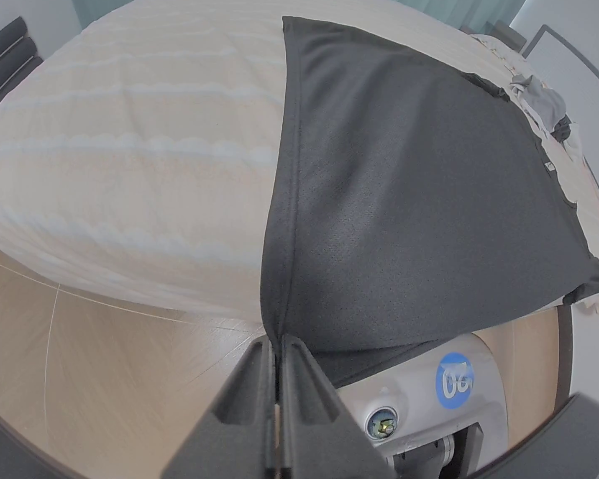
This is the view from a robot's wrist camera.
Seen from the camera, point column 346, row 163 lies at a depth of 16.5 centimetres.
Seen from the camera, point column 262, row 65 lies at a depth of 19.7 centimetres.
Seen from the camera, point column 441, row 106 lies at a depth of 23.6 centimetres.
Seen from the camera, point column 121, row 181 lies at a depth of 12.5 centimetres.
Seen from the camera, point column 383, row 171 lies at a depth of 17.0 centimetres.
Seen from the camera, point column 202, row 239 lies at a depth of 13.5 centimetres.
